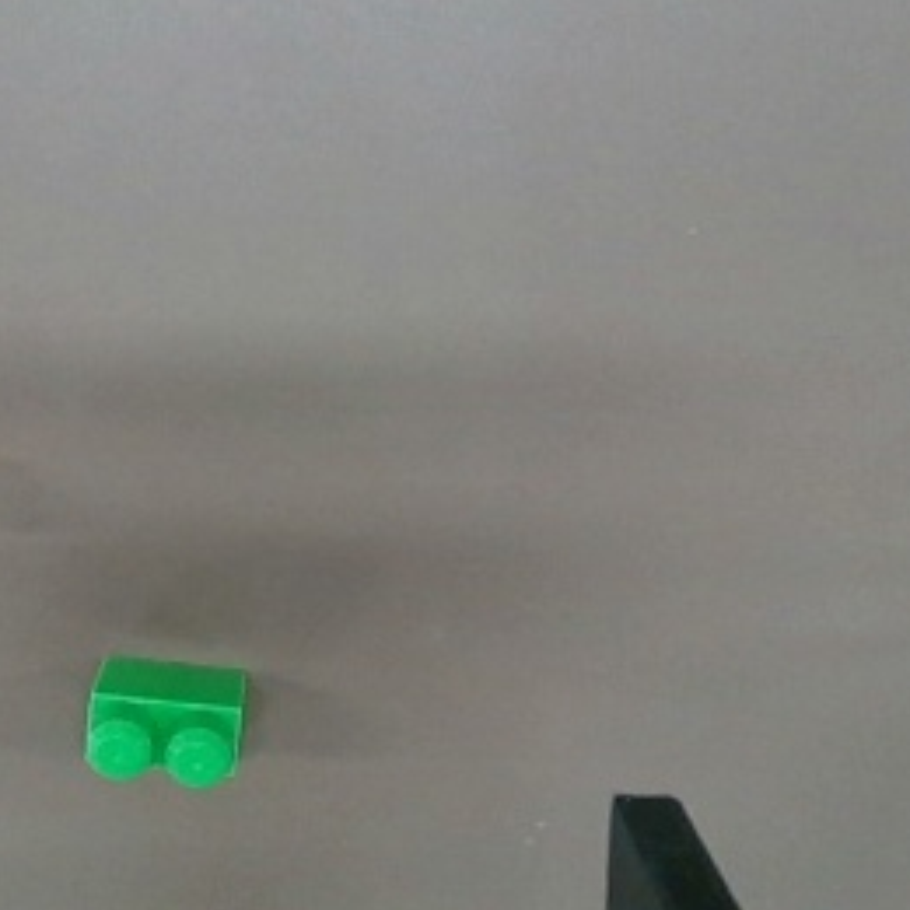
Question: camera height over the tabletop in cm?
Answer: 55.4 centimeters.

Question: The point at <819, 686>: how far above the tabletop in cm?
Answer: 0.0 centimeters.

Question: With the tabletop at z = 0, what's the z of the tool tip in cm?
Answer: 40.4 centimeters.

